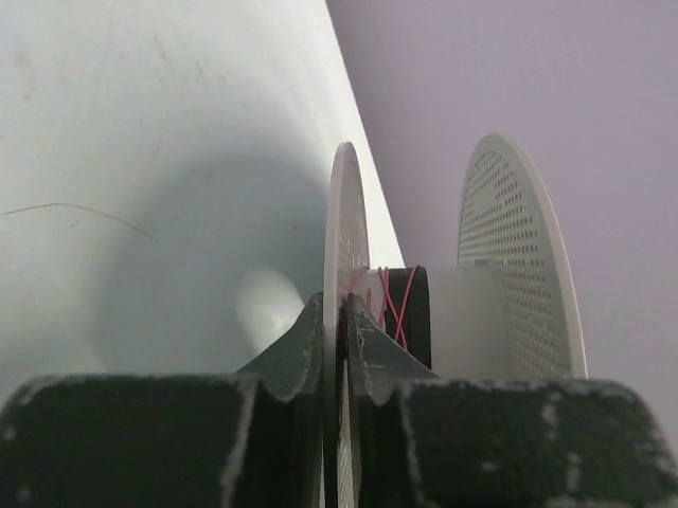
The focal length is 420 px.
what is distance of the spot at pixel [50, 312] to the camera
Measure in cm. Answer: Estimated at 11.6 cm.
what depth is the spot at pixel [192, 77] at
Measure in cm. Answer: Estimated at 17.4 cm.
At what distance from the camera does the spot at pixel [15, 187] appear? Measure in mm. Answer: About 112 mm.
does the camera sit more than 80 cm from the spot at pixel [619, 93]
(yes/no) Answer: No.
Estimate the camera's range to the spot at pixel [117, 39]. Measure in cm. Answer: About 14.4 cm from the camera.
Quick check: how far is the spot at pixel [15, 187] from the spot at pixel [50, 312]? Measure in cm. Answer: ~3.5 cm
